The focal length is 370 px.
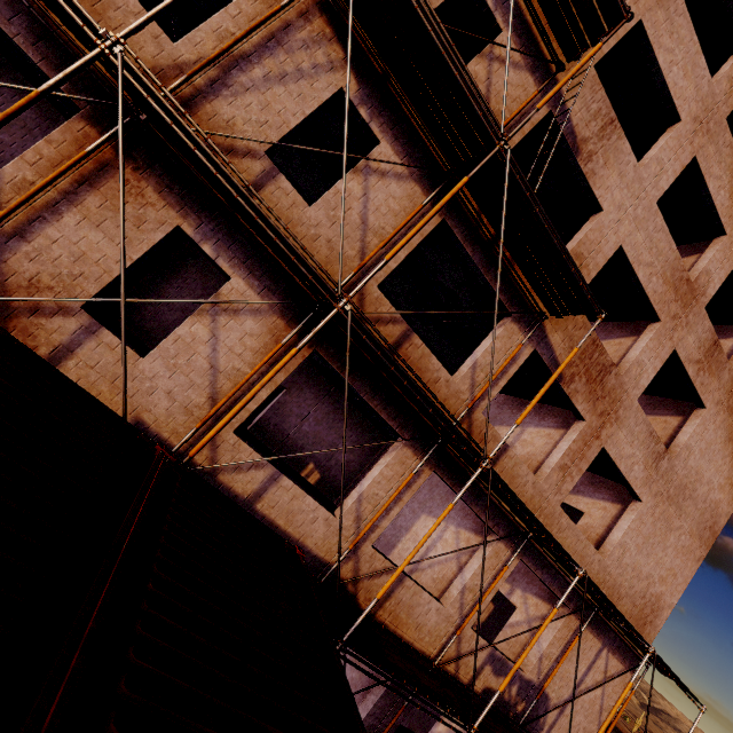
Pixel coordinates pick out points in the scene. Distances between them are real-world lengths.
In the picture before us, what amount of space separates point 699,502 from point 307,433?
14.5m

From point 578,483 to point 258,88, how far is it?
1549 cm

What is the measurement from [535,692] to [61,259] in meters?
15.5

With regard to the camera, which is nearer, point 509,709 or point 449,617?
point 449,617

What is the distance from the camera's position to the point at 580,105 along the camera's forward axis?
9.00m

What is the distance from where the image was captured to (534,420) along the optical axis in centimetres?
1209

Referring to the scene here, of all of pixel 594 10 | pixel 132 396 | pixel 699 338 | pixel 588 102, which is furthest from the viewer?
pixel 699 338

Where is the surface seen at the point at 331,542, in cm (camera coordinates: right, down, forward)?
(-74, 373, 777)

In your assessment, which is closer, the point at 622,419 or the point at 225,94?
the point at 225,94

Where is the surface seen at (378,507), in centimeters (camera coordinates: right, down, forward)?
(27, 312, 809)

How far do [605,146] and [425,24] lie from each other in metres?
6.55

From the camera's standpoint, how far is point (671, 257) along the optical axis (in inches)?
426

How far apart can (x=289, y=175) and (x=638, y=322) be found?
12888 millimetres

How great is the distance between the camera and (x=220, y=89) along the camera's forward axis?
20.2 feet

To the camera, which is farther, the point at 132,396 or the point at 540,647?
the point at 540,647

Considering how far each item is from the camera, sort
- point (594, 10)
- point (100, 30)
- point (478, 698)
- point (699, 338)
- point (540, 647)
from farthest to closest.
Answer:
point (699, 338), point (540, 647), point (478, 698), point (594, 10), point (100, 30)

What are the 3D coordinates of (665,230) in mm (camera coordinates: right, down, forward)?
(8676, -3932, 10617)

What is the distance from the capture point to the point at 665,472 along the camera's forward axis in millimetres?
11820

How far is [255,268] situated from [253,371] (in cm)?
187

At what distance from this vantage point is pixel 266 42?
6344mm

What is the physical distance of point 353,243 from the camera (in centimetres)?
727

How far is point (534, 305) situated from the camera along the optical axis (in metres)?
9.12

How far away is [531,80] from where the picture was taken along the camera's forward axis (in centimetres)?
841
